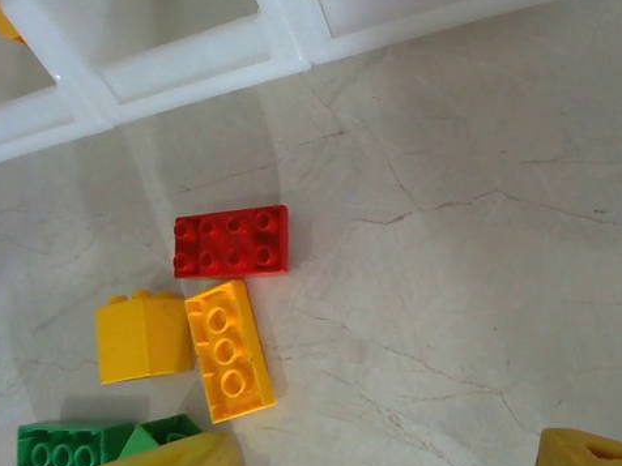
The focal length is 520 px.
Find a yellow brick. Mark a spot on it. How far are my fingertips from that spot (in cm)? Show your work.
Where the fingertips would meet: pixel (384, 458), depth ≈ 9.3 cm
Yellow brick: pixel (143, 329), depth ≈ 24.7 cm
Forward = object depth − fingertip depth = 24.7 − 9.3 = 15.4 cm
Right of the fingertips ≈ -11.4 cm
Down from the fingertips ≈ -0.4 cm
Total distance = √(forward² + right² + down²) = √(15.4² + (-11.4)² + (-0.4)²) = 19.2 cm
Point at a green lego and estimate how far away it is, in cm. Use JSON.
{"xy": [52, 449], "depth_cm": 27.5}
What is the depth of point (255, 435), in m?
0.254
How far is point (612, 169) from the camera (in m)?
0.208
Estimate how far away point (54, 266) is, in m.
0.317
